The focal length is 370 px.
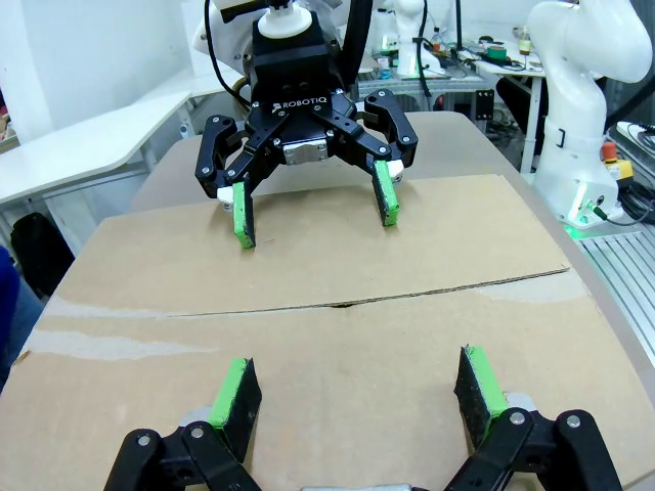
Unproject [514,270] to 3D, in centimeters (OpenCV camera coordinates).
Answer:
(10.6, 1.1, 19.3)

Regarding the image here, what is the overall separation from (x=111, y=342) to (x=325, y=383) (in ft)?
0.41

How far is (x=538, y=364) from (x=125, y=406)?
0.622 feet

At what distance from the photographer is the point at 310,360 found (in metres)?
0.16

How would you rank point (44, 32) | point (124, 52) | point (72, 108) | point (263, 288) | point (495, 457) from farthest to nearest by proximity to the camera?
point (124, 52), point (72, 108), point (44, 32), point (263, 288), point (495, 457)

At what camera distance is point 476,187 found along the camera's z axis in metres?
0.26

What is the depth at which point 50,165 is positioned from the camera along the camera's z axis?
0.77m

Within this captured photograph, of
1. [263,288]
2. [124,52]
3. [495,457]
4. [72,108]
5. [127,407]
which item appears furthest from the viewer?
[124,52]

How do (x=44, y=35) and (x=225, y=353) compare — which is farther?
(x=44, y=35)

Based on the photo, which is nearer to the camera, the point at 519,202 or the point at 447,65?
the point at 519,202

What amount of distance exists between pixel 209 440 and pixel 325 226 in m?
0.17

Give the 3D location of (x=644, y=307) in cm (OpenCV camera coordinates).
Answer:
(48.8, 8.7, 41.8)

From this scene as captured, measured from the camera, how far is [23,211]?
1518 mm

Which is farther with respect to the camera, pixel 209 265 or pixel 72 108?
pixel 72 108

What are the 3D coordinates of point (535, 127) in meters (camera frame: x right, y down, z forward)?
(1.087, -0.646, 1.656)

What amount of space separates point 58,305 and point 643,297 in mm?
722

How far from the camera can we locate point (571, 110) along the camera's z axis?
0.49 metres

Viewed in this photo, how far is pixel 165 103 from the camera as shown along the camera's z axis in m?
1.01

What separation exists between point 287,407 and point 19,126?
6.018 feet

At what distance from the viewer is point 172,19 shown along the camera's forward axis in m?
2.32

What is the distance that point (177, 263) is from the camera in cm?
22.9

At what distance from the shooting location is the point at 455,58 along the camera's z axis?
167.9 cm

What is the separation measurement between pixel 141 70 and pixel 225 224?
2.31m
